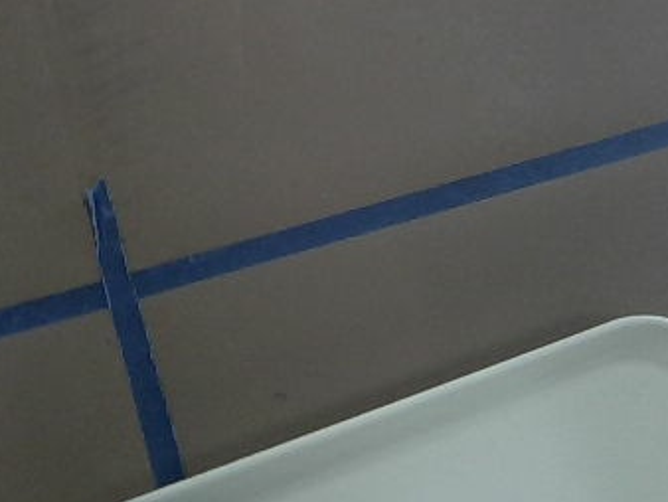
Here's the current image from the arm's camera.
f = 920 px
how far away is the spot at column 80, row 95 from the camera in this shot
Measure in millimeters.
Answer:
Somewhere near 331 mm.
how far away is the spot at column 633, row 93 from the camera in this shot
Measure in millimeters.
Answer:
Somewhere near 355 mm.
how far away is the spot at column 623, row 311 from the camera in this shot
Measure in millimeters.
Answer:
Somewhere near 324 mm.
